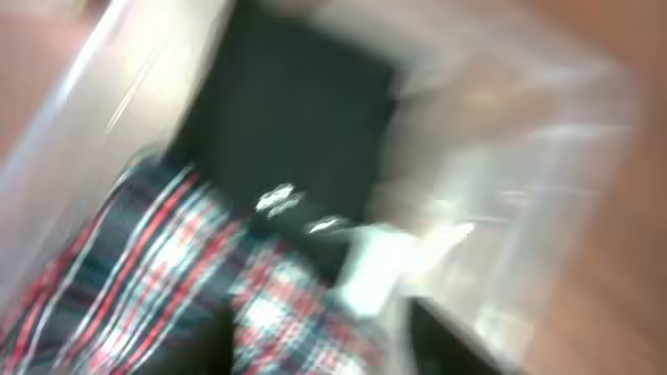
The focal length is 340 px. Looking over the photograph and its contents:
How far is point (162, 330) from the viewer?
0.241 metres

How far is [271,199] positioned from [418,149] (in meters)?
0.164

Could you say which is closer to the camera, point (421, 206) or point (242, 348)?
point (242, 348)

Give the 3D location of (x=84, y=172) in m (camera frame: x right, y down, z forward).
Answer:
(-0.226, -0.013, 0.309)

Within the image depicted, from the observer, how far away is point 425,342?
3.28 inches

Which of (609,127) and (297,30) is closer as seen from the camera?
(297,30)

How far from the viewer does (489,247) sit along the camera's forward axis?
339mm

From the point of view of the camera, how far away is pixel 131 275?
24.0 cm

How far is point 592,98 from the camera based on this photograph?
0.370 m

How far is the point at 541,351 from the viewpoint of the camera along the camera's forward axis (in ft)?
1.088

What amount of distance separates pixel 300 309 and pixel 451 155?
0.212m

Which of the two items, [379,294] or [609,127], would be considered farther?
[609,127]

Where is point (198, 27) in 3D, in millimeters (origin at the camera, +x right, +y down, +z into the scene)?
(-131, -157, 332)

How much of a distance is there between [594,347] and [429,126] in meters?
0.278

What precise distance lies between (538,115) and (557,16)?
12.1 centimetres

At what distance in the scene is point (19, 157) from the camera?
30.5cm

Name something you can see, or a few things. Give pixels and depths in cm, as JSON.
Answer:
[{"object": "plaid garment", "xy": [156, 259], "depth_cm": 24.1}]

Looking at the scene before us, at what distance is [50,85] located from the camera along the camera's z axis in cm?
31.5
